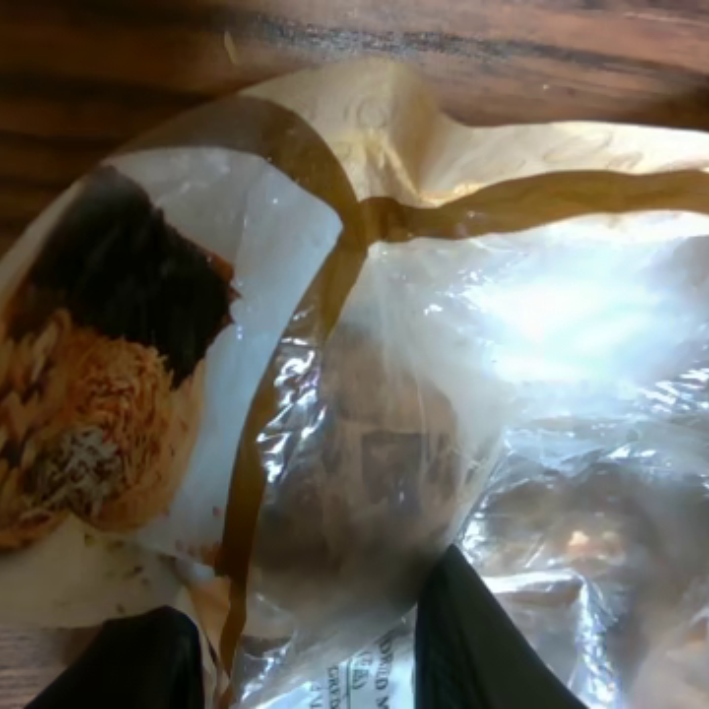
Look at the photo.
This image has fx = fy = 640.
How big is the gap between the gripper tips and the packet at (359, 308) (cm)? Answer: Approx. 4.4 centimetres
